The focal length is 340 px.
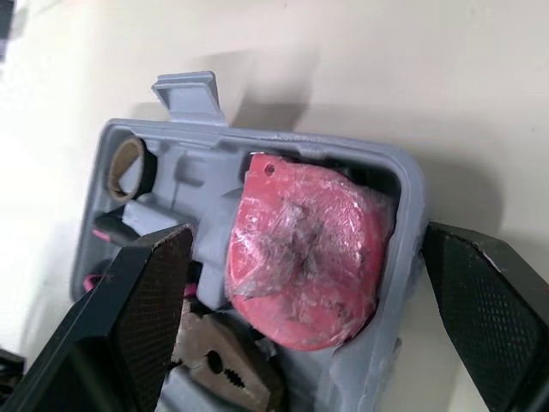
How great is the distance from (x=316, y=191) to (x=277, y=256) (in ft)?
0.07

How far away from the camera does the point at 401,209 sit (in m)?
0.08

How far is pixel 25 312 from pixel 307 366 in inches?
14.45

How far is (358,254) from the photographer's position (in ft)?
0.28

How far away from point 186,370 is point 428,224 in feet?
0.34

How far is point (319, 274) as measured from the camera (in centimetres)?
9.3

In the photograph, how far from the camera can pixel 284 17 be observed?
0.494ft

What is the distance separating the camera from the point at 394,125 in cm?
11.0

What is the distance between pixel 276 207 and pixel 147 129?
0.10 metres

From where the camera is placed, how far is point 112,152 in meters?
0.20

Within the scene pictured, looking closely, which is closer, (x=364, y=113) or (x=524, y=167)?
(x=524, y=167)

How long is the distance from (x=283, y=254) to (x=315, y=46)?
0.09 metres

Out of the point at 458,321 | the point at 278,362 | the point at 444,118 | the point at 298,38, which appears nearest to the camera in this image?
the point at 458,321

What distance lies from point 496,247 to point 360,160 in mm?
38

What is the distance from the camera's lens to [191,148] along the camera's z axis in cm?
16.1

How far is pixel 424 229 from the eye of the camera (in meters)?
0.09

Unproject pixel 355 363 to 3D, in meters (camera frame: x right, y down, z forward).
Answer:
(0.022, 0.041, 0.088)

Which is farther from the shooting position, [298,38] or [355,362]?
[298,38]

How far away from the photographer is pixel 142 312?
6.7 centimetres

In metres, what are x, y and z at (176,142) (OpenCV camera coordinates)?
(-0.046, -0.031, 0.162)

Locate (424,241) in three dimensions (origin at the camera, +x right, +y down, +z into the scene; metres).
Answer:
(0.045, 0.010, 0.099)

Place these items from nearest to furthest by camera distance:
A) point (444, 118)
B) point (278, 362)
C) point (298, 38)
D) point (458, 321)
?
point (458, 321) < point (444, 118) < point (278, 362) < point (298, 38)

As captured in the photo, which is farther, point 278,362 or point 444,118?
point 278,362
